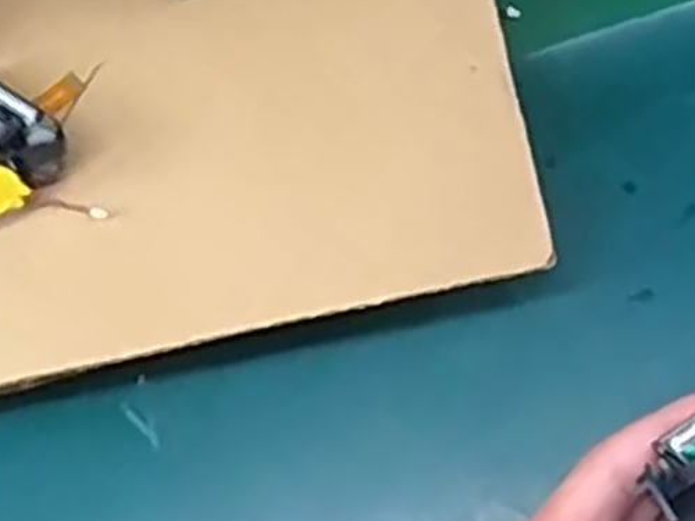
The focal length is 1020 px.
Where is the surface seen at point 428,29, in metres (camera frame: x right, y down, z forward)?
(0.035, -0.097, 0.429)

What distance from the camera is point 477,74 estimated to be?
416mm

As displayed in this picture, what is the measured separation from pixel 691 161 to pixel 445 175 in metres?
0.12

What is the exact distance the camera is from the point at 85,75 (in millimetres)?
455

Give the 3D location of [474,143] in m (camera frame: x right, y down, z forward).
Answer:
(0.051, -0.047, 0.405)

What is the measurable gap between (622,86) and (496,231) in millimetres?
116

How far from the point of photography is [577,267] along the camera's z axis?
430 mm

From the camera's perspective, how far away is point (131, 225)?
422mm

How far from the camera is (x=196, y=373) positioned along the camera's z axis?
45.5cm

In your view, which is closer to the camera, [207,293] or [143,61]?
[207,293]

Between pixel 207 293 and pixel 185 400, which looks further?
pixel 185 400

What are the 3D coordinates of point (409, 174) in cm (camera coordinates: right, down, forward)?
(2.5, -3.4, 40.8)

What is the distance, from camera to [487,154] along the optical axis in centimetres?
40.1

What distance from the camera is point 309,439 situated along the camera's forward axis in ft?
1.44

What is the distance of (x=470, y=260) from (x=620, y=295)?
0.08m

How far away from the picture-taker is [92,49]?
0.46 m

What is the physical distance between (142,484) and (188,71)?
0.571ft

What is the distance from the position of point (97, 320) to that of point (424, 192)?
0.439 ft

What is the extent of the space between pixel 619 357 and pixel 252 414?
158mm

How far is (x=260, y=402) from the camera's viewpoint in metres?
0.45
